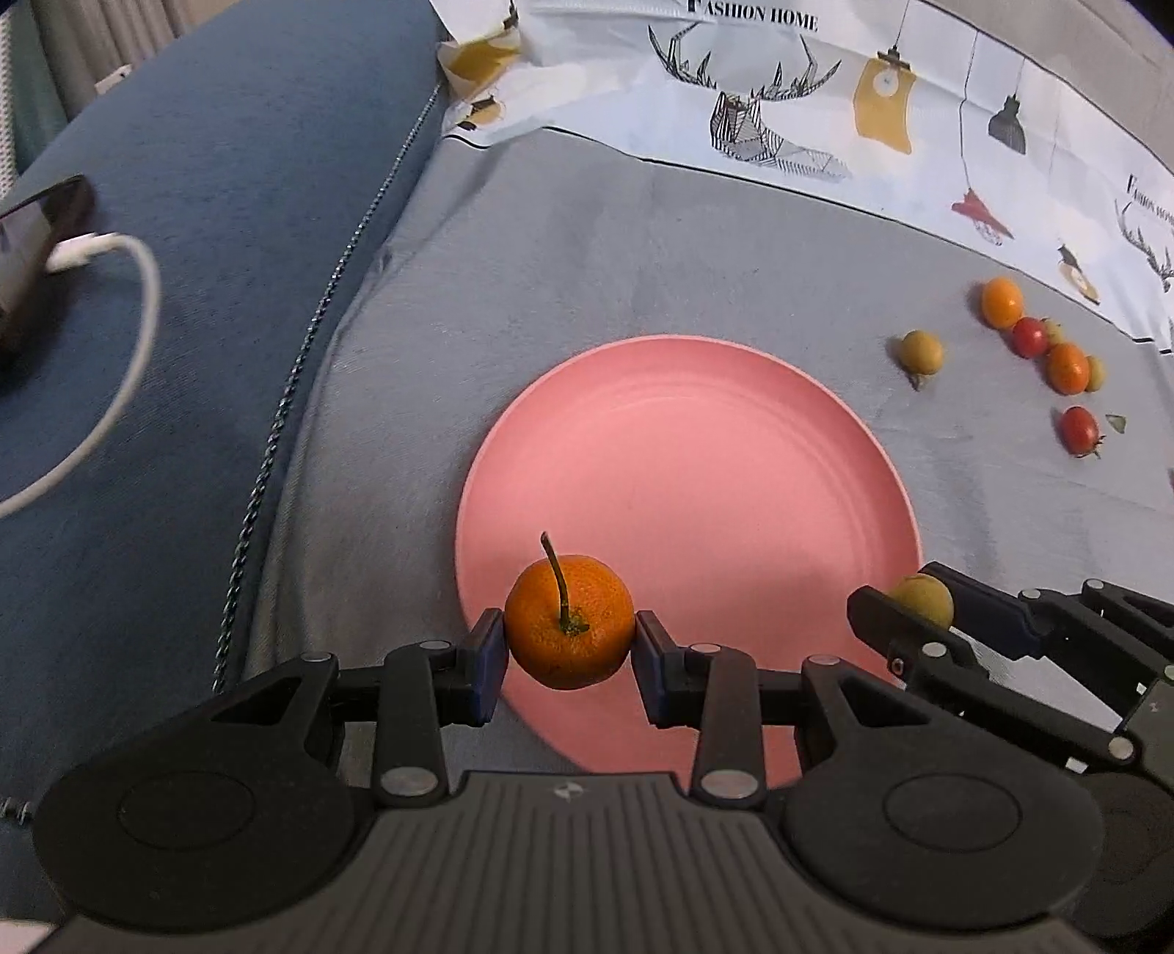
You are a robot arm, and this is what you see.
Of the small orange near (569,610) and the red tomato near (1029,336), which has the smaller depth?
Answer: The small orange.
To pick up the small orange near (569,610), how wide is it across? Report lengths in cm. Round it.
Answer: 3 cm.
